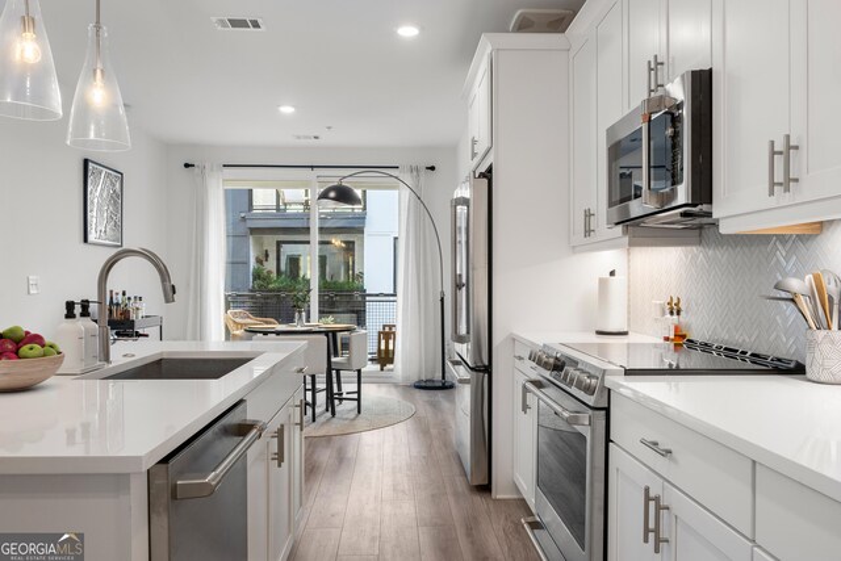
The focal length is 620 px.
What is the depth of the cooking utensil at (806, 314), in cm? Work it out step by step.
Opposite edges: (794, 294), (816, 329)
Physical span ≈ 12.0 cm
Span in the image = √((816 - 794)² + (329 - 294)²) = 41 px
Distance = focal length × physical span / span in the image = 620 × 12.0 / 41 = 181.5 cm
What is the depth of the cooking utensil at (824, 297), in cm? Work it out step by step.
Opposite edges: (816, 272), (832, 329)
Physical span ≈ 16.8 cm
Span in the image = √((832 - 816)² + (329 - 272)²) = 59 px
Distance = focal length × physical span / span in the image = 620 × 16.8 / 59 = 176.5 cm
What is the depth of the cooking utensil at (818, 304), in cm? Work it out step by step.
Opposite edges: (813, 272), (828, 328)
Physical span ≈ 16.5 cm
Span in the image = √((828 - 813)² + (328 - 272)²) = 58 px
Distance = focal length × physical span / span in the image = 620 × 16.5 / 58 = 176.4 cm
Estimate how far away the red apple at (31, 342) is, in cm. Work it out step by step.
Opposite edges: (18, 344), (46, 340)
Physical span ≈ 7.3 cm
Span in the image = √((46 - 18)² + (344 - 340)²) = 28 px
Distance = focal length × physical span / span in the image = 620 × 7.3 / 28 = 161.6 cm
